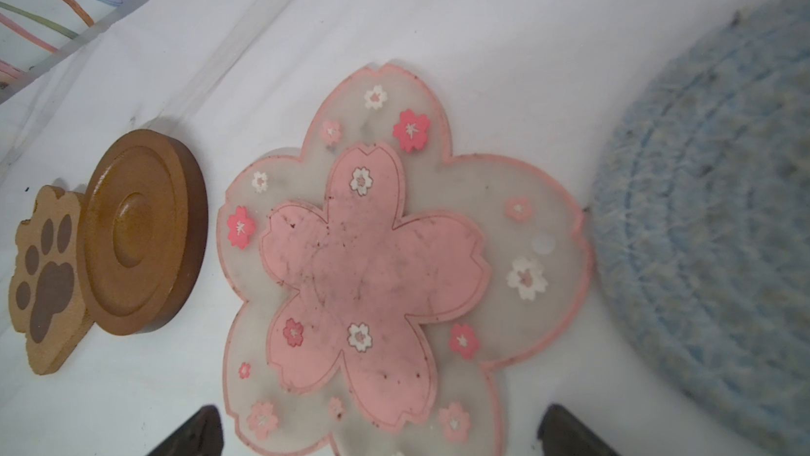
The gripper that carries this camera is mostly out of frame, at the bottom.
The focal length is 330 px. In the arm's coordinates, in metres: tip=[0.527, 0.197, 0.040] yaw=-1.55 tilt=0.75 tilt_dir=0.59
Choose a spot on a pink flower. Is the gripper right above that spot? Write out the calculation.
Pink flower: at (411, 127)
Spot straight below the gripper: (403, 401)
Offset right in the image ≈ 0.006 m
Offset up in the image ≈ 0.092 m
Image right, in the arm's axes = (cos(yaw), sin(yaw)) = (cos(-1.55), sin(-1.55)) = (0.021, -1.000)
Image up, in the arm's axes = (-sin(yaw), cos(yaw)) = (1.000, 0.021)
Move = offset right × image right + offset up × image up = 0.006 × (0.021, -1.000) + 0.092 × (1.000, 0.021) = (0.092, -0.004) m
New position = tip + move = (0.527, 0.197) + (0.092, -0.004) = (0.619, 0.193) m
Distance to move = √(0.092² + (-0.004)²) = 0.092 m
Lined up (within 0.02 m)? 0.092 ≥ 0.02, so no
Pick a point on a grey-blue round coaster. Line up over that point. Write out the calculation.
Grey-blue round coaster: at (728, 188)
Spot straight below the gripper: (403, 401)
Offset right in the image ≈ 0.088 m
Offset up in the image ≈ 0.058 m
Image right, in the arm's axes = (cos(yaw), sin(yaw)) = (cos(-1.55), sin(-1.55)) = (0.021, -1.000)
Image up, in the arm's axes = (-sin(yaw), cos(yaw)) = (1.000, 0.021)
Move = offset right × image right + offset up × image up = 0.088 × (0.021, -1.000) + 0.058 × (1.000, 0.021) = (0.060, -0.087) m
New position = tip + move = (0.527, 0.197) + (0.060, -0.087) = (0.587, 0.110) m
Distance to move = √(0.060² + (-0.087)²) = 0.106 m
Lined up to begin with (within 0.02 m)? 0.106 ≥ 0.02, so no
